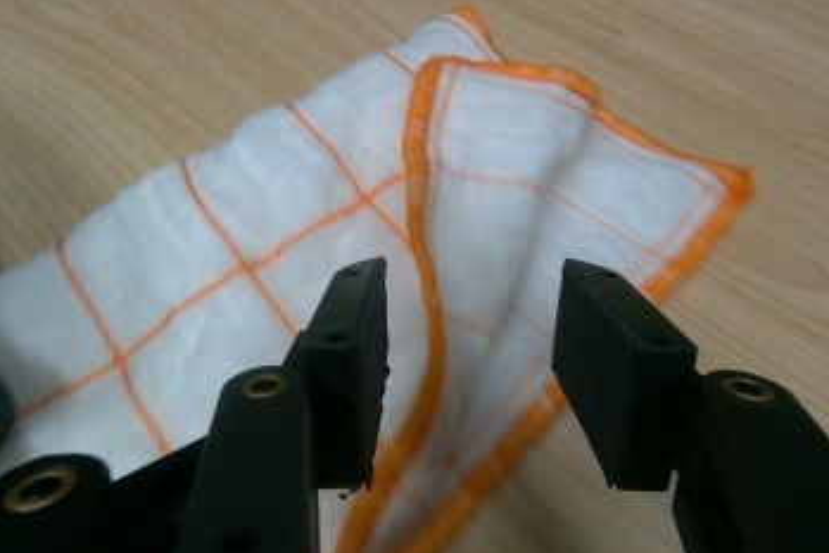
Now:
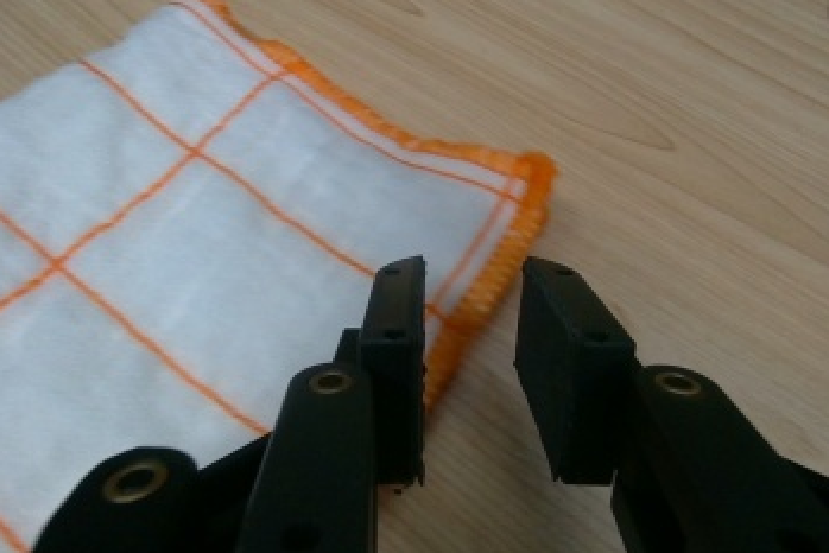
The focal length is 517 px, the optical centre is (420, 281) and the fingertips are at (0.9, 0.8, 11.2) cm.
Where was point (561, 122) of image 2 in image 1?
[752, 121]
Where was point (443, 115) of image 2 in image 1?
[647, 108]
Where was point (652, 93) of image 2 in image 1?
out of view
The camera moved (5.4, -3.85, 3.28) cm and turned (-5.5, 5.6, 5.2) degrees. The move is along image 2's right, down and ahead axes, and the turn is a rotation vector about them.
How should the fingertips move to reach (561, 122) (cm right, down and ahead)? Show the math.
Match in image 1: (752, 121)
Lens distortion: small
With the camera's turn undone = (752, 121) rotated by (5.5, -5.6, -5.2) degrees = (678, 48)
Shift in x = 678 - 561 = 117 px
Pixels from centre = 678 - 420 = 258 px
Depth = (focal length × move right - pixels from centre × move ahead) / shift = (517 × 5.4 - 258 × 3.28) / 117 = (2791.8 - 846.24) / 117 = 1945.56 / 117 = 16.6 cm
Right of the camera = (x - centre x) × depth / focal length = (561 - 420) × 16.6 / 517 = 4.5 cm
Down from the camera = (y - centre y) × depth / focal length = (122 - 281) × 16.6 / 517 = -5.1 cm
Offset = (right, down, depth) - fingertips = (4.5, -5.1, 16.6) - (0.9, 0.8, 11.2) = (3.6, -5.9, 5.4) cm
Between the fingers? no
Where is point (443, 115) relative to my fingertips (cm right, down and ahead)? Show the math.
Match in image 1: (647, 108)
Lens distortion: small
With the camera's turn undone = (647, 108) rotated by (5.5, -5.6, -5.2) degrees = (578, 40)
Shift in x = 578 - 443 = 135 px
Pixels from centre = 578 - 420 = 158 px
Depth = (focal length × move right - pixels from centre × move ahead) / shift = (517 × 5.4 - 158 × 3.28) / 135 = (2791.8 - 518.24) / 135 = 2273.56 / 135 = 16.8 cm
Right of the camera = (x - centre x) × depth / focal length = (443 - 420) × 16.8 / 517 = 0.7 cm
Down from the camera = (y - centre y) × depth / focal length = (115 - 281) × 16.8 / 517 = -5.4 cm
Offset = (right, down, depth) - fingertips = (0.7, -5.4, 16.8) - (0.9, 0.8, 11.2) = (-0.2, -6.2, 5.6) cm
Between the fingers? no
